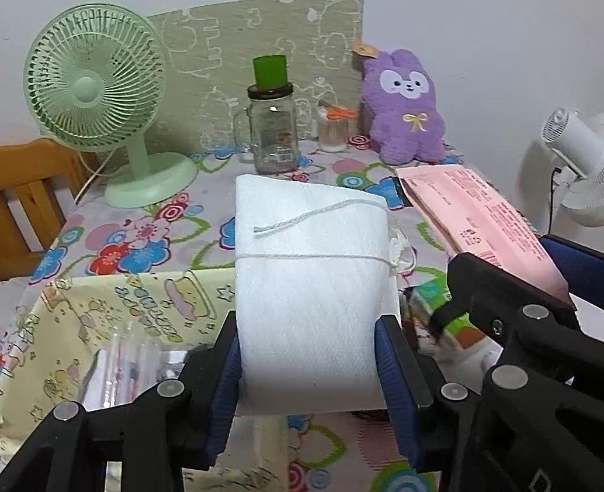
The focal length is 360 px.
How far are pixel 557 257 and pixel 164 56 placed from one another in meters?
0.47

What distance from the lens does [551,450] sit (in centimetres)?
3.6

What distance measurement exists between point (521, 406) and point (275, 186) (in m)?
0.11

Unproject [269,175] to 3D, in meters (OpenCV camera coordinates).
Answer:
(-0.053, -0.115, 0.582)

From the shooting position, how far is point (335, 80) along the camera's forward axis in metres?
0.63

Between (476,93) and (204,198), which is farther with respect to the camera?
(476,93)

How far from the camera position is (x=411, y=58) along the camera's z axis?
0.58 metres

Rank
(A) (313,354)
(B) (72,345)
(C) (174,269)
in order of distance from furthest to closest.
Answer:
(C) (174,269) > (B) (72,345) > (A) (313,354)

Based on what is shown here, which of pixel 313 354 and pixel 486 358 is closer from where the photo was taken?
pixel 313 354

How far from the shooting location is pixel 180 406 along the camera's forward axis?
7.2cm

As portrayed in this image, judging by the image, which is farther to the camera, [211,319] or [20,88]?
[20,88]

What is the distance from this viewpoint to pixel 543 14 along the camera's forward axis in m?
0.55

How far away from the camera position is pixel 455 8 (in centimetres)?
54.9

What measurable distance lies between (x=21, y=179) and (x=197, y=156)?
0.42 meters

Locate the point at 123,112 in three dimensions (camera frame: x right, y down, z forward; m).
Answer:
(-0.237, -0.172, 0.409)

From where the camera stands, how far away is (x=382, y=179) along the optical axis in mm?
544

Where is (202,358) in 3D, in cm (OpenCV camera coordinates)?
(-2.7, 3.0, 9.1)

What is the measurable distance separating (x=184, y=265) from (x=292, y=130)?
10.82 inches

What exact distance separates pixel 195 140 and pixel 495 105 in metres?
0.66

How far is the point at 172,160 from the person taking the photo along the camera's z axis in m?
0.61

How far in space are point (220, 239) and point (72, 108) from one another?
27.1 cm

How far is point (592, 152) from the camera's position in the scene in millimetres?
562

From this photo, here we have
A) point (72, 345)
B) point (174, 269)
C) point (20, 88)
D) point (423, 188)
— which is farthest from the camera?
point (20, 88)
